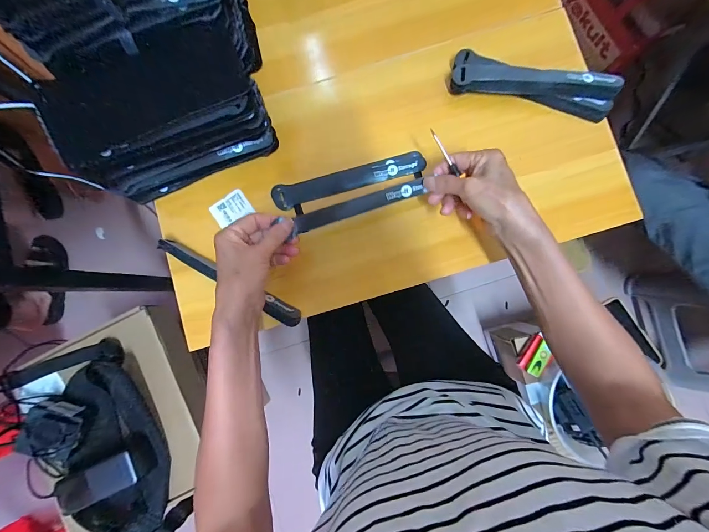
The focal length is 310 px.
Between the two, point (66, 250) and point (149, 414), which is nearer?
point (149, 414)

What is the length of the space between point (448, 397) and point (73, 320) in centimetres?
112.8

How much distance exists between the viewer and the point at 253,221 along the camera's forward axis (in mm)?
334

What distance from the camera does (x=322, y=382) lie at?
19.60 inches

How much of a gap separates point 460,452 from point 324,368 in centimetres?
27.5

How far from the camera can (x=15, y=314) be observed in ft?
2.834

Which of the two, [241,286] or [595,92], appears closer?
[241,286]

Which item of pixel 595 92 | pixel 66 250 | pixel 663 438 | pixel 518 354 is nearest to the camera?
pixel 663 438

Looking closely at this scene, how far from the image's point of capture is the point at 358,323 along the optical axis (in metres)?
0.529

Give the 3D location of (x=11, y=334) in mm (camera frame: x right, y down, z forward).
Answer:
(-951, 190, 855)

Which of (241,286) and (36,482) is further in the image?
(36,482)

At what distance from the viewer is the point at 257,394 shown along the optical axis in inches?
12.49

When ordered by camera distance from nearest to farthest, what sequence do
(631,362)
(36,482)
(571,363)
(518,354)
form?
(631,362) → (571,363) → (36,482) → (518,354)

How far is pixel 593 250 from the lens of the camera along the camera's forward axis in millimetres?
866

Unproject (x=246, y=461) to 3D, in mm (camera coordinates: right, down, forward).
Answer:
(-104, 187, 296)

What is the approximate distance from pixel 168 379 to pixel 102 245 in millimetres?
712

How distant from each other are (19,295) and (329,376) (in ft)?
3.230

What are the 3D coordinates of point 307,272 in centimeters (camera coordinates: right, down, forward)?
(-6.6, 1.0, 43.1)

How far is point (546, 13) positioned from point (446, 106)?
0.191 meters

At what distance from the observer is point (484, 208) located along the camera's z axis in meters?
0.305

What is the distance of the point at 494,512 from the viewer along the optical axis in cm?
20.1

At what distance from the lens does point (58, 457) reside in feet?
1.626

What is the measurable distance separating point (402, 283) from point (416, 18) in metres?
0.405
